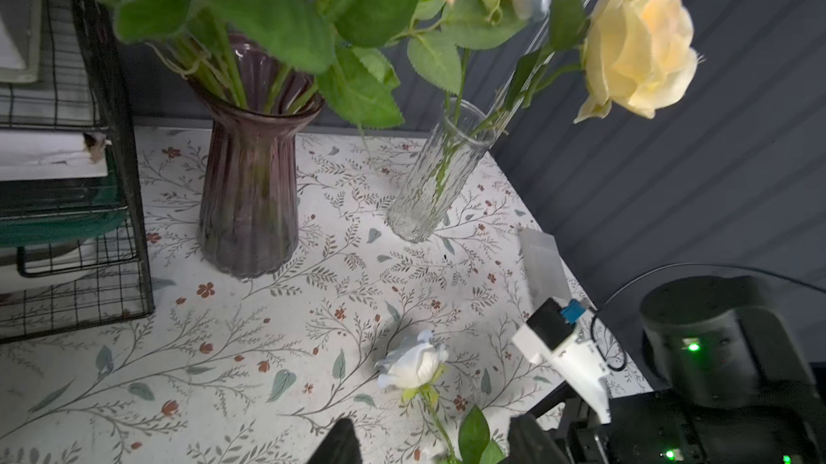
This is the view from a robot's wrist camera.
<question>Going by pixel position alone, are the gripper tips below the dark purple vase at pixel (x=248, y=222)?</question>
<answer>yes</answer>
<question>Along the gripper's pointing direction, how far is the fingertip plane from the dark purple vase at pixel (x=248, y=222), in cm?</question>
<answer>23.3 centimetres</answer>
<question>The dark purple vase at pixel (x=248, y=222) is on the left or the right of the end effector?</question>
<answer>left</answer>
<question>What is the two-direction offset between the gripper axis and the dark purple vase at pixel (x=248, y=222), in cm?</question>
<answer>left 17.8 centimetres, then down 3.6 centimetres</answer>
